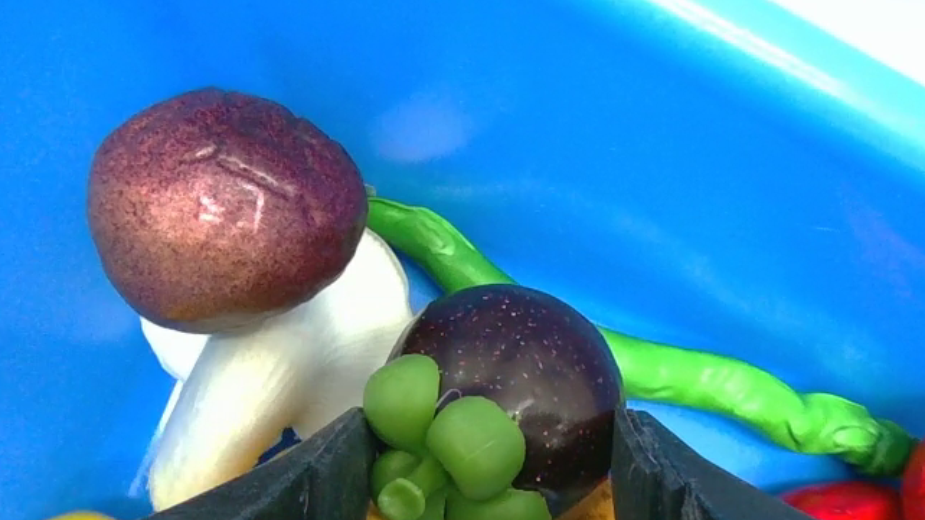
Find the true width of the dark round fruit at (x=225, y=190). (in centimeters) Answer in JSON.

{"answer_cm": 5.3}

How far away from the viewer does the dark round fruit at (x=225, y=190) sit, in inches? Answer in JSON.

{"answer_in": 4.7}

